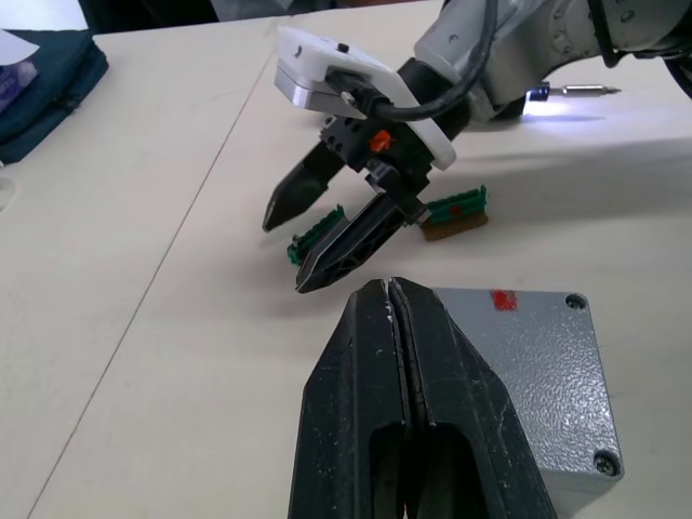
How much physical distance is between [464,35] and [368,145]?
7.3 cm

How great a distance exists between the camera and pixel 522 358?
0.516 ft

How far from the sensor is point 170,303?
0.947 feet

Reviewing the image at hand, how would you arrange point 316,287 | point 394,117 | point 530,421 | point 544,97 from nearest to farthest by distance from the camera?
point 530,421, point 394,117, point 316,287, point 544,97

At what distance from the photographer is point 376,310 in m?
0.08

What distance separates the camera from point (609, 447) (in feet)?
0.44

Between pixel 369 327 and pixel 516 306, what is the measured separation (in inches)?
4.67

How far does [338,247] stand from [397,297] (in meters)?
0.15

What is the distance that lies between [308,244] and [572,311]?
0.511 ft

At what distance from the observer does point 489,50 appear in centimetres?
20.6

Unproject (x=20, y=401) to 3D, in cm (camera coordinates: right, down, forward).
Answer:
(-20.0, 8.6, 25.4)

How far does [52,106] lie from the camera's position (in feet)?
1.55

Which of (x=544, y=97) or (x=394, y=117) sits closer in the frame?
(x=394, y=117)

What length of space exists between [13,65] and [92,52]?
0.11m

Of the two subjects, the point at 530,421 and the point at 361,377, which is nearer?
the point at 361,377

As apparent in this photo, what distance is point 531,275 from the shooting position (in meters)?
0.25

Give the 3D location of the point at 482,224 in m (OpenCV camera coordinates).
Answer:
(0.089, -0.024, 0.276)

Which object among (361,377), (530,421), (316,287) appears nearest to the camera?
(361,377)

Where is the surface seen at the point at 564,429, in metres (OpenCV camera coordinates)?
(0.073, 0.056, 0.139)

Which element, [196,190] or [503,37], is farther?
[196,190]

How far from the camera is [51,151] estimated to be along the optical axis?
463 mm

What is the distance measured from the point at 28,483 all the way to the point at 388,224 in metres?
0.24

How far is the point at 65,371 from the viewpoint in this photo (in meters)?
0.26
